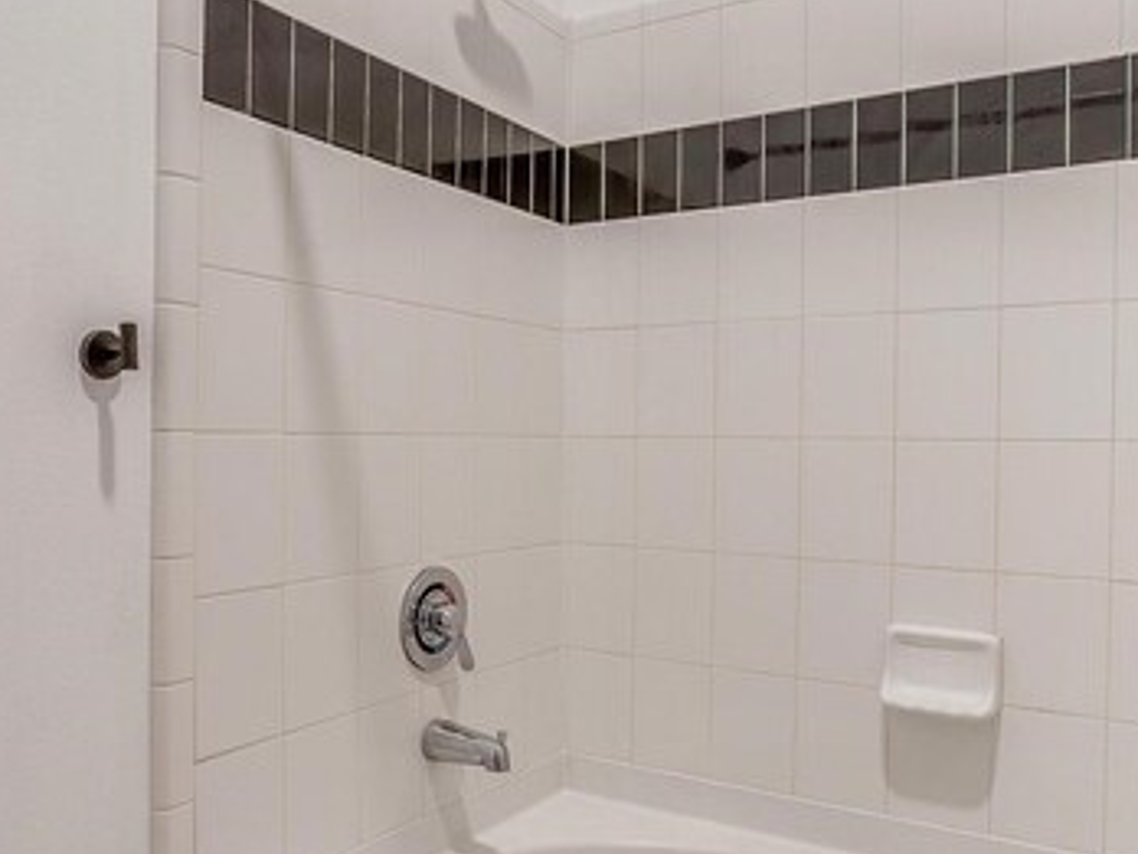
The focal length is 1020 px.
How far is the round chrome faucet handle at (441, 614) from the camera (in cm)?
150.1
